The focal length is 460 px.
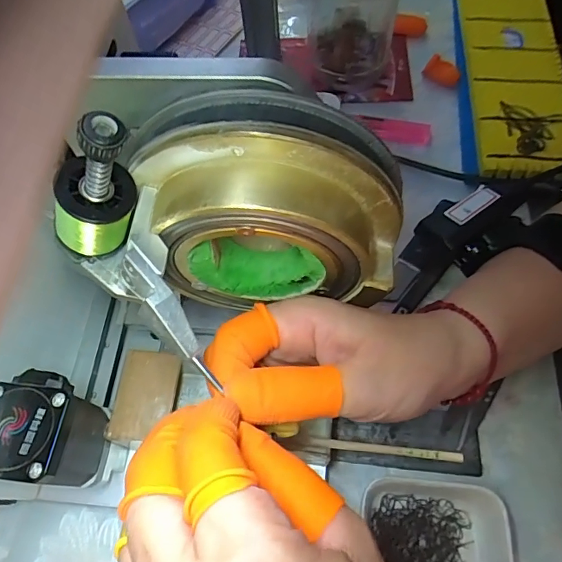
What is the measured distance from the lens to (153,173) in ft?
0.57

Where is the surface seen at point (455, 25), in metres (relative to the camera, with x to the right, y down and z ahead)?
(0.167, -0.245, 0.439)

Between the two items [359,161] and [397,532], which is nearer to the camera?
[359,161]

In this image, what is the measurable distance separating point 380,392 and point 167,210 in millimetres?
105

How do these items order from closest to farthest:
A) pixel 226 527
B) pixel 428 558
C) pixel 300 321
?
pixel 226 527, pixel 300 321, pixel 428 558

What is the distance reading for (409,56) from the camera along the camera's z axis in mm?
448

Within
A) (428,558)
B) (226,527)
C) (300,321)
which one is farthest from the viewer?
(428,558)

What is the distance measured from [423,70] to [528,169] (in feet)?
0.47

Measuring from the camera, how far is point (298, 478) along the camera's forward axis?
0.476 feet

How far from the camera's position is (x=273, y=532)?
0.359 ft

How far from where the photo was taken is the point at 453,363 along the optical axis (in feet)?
0.63

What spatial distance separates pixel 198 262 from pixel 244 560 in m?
0.12

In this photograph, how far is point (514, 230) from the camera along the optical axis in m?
0.28

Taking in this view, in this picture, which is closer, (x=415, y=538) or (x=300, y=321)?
(x=300, y=321)

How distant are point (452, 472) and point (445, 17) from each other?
0.43m

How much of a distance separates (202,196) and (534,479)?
272 millimetres

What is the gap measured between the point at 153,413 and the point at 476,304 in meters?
0.18

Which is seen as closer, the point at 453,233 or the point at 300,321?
the point at 300,321

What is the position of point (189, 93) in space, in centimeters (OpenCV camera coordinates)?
(-3.3, -6.8, 16.7)

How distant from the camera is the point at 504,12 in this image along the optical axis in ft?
1.41

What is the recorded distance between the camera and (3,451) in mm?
205

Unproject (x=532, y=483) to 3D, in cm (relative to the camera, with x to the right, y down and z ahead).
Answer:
(15.6, 12.6, 28.5)

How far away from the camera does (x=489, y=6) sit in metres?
0.44
